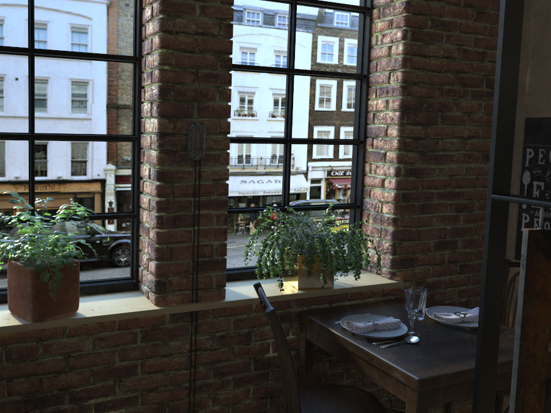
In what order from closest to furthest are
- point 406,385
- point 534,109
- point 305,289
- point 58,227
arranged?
point 406,385 < point 58,227 < point 305,289 < point 534,109

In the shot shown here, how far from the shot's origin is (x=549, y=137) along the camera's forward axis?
2.96 metres

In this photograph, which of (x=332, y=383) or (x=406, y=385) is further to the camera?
(x=332, y=383)

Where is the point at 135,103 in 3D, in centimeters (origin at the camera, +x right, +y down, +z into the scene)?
(-61, -45, 235)

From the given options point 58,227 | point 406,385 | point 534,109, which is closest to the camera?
point 406,385

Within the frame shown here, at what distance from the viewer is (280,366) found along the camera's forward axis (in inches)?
92.6

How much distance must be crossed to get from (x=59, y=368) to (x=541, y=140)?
2565 mm

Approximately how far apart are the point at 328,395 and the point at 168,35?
1.61 metres

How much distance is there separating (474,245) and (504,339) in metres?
0.81

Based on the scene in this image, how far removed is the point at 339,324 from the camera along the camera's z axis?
2420 mm

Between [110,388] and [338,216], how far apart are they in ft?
4.72

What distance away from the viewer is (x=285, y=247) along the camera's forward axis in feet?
8.90

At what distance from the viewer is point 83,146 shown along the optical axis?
2.27 m

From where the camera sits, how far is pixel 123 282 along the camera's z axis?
241 centimetres

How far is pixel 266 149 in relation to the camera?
2714 millimetres

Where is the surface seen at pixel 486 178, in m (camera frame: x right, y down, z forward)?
(1.11, -0.15, 3.07)

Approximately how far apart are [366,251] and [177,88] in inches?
47.6

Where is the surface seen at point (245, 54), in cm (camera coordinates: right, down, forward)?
(-14, -72, 259)

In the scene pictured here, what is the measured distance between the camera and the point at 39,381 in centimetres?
205

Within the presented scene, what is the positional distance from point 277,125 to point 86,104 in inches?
36.7

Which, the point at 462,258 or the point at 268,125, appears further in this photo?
the point at 462,258

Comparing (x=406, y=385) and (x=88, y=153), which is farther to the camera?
(x=88, y=153)

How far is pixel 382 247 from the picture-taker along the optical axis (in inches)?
113
